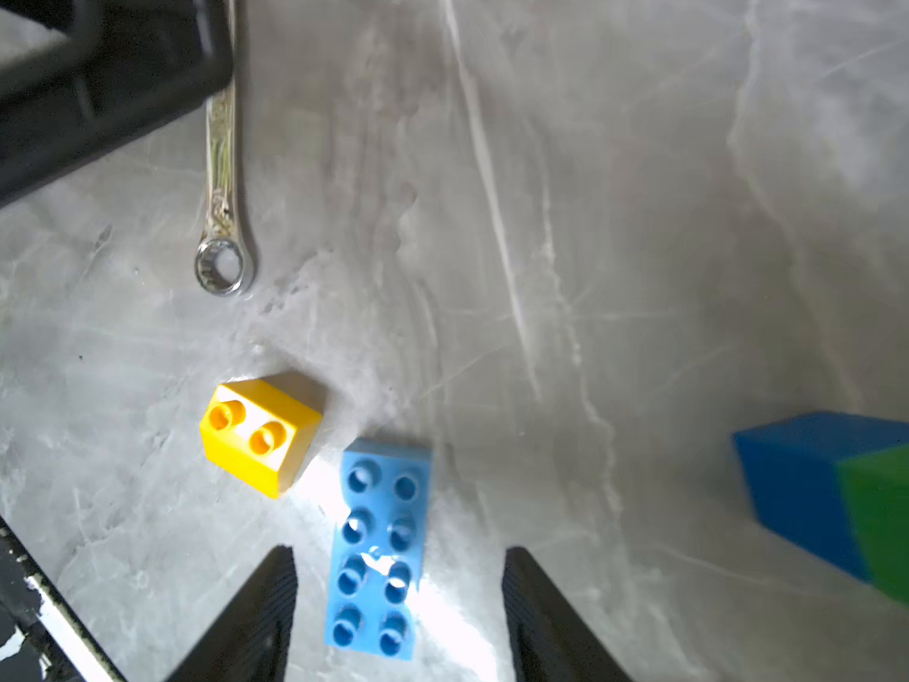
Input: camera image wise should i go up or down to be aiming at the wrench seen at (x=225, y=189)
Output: Up.
